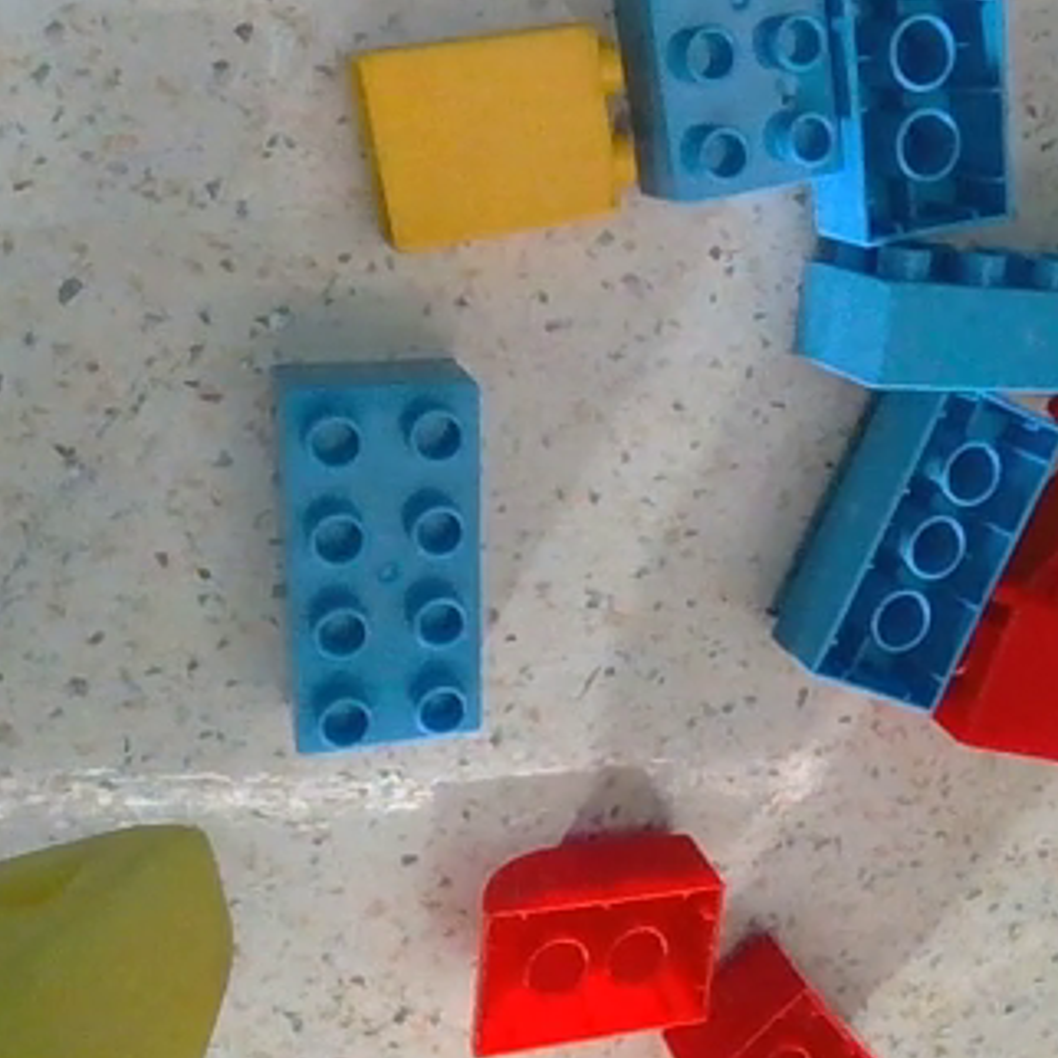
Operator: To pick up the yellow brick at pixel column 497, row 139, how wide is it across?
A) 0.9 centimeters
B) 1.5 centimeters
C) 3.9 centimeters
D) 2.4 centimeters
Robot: C
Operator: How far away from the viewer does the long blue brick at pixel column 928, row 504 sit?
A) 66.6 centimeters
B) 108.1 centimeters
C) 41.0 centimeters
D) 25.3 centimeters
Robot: D
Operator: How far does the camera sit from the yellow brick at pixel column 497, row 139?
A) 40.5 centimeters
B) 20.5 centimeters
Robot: B
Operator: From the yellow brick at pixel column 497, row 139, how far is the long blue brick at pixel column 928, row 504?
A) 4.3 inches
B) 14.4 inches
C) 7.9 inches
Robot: A
